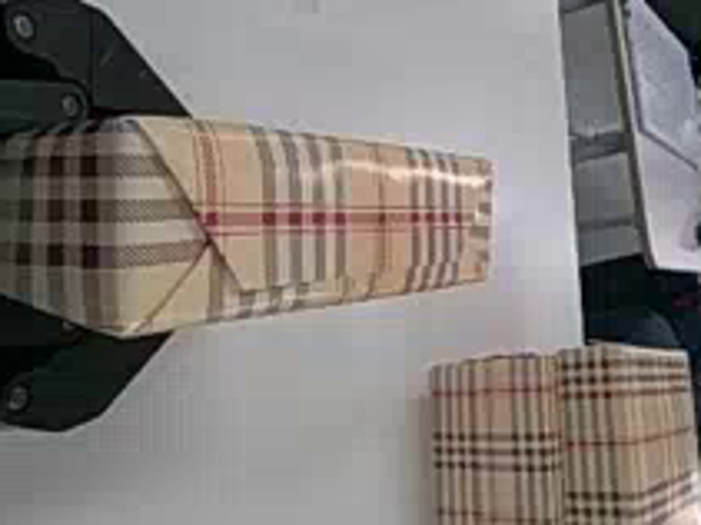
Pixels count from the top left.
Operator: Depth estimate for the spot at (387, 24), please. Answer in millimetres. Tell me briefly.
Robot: It's about 355 mm away.
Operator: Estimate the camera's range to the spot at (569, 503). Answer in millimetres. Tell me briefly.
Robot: Close to 285 mm.
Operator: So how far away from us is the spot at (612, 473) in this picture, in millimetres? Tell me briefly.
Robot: About 275 mm from the camera.
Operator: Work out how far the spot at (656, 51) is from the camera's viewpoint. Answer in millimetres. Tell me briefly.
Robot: 1121 mm.
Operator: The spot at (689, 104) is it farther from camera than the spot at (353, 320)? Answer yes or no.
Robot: yes
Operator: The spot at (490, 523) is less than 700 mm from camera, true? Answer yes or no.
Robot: yes
